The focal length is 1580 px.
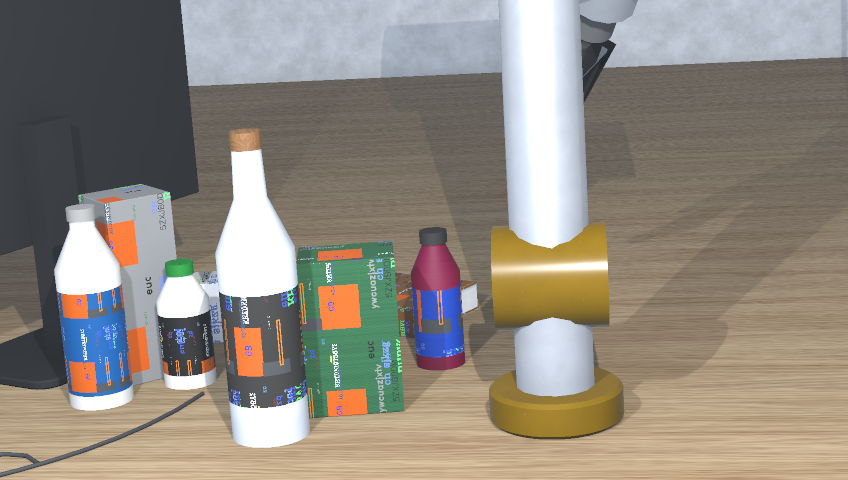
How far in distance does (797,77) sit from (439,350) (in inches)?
87.36

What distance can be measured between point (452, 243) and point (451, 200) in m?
0.303

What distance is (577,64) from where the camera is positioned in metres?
1.473

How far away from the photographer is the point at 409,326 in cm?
183.6

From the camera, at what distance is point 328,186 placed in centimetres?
276.2

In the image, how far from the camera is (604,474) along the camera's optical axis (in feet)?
4.580

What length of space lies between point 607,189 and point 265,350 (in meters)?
1.199

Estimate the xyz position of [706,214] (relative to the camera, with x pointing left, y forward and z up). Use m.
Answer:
(-0.423, 2.366, 0.038)

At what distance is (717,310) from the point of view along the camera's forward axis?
1.870 metres

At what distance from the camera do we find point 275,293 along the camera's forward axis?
1486 millimetres

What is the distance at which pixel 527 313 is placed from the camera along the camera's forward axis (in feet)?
4.852

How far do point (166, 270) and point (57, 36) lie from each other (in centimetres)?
32.6

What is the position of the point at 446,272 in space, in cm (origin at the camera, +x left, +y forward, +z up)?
(-2.4, 169.3, -3.5)

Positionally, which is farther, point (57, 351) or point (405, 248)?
point (405, 248)

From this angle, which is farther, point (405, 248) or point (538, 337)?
point (405, 248)

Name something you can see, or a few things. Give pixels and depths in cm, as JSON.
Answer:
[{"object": "box", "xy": [350, 329], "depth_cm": 156.9}]

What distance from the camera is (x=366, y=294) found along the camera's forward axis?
1561 mm

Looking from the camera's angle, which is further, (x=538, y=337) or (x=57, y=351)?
(x=57, y=351)
